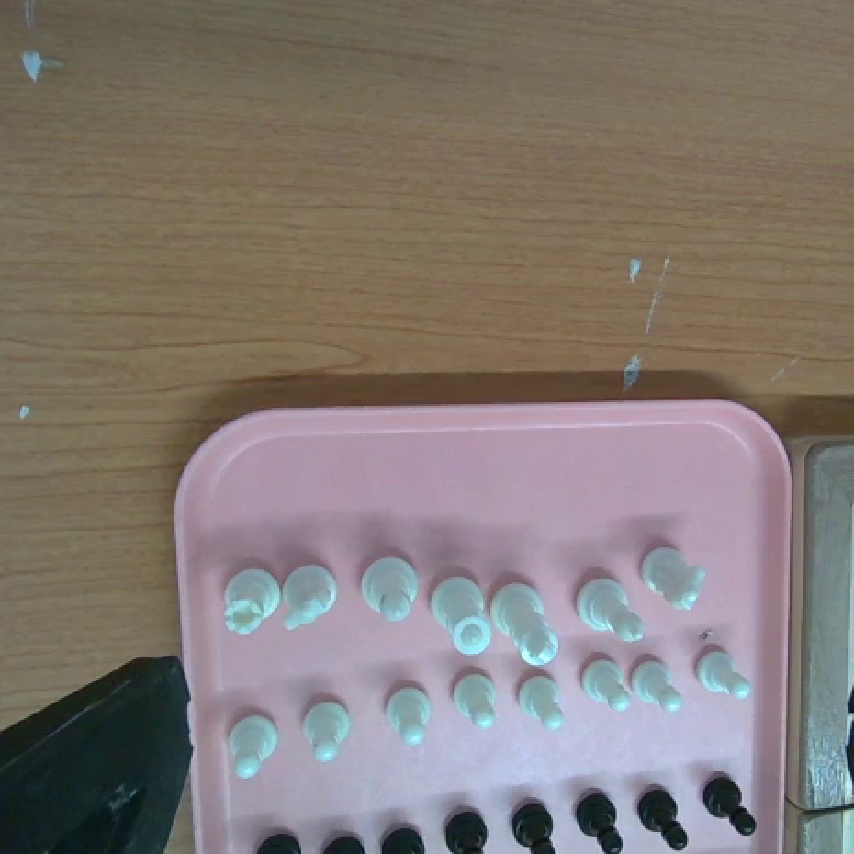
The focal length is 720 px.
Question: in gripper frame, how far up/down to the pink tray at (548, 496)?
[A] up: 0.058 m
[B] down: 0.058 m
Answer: B

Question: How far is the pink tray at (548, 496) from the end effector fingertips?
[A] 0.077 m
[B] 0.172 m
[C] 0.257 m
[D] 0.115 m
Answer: B

